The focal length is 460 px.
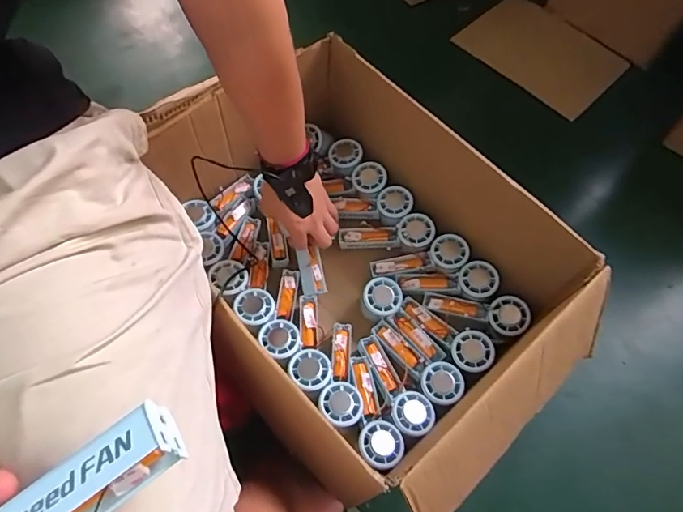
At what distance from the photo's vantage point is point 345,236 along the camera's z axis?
29.70 inches

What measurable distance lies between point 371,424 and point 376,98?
1.530ft

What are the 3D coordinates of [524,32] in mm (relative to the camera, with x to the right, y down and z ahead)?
(543, -664, 1367)

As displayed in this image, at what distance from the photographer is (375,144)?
75.3cm

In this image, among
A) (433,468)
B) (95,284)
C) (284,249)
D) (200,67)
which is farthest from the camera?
(200,67)

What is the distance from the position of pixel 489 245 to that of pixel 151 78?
882 millimetres

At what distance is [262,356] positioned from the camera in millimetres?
459

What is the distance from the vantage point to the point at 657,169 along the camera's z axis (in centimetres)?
126.7

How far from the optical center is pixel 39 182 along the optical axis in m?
0.294

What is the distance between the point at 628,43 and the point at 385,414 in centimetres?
130.8

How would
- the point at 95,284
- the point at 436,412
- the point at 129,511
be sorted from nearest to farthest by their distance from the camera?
1. the point at 129,511
2. the point at 95,284
3. the point at 436,412

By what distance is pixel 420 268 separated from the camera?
2.351 ft

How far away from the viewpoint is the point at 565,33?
4.556ft

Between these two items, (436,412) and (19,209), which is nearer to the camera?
(19,209)

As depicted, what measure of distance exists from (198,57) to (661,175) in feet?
4.128

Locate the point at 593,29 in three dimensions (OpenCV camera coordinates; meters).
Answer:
(0.751, -0.675, 1.374)

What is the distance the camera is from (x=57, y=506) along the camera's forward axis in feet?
0.721

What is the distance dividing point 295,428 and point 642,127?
1.345 metres

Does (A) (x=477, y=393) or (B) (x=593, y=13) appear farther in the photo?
(B) (x=593, y=13)

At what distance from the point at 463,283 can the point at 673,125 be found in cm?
92.7

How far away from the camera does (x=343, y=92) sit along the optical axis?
74.0 cm

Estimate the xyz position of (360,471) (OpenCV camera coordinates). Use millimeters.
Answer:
(17, 200, 426)
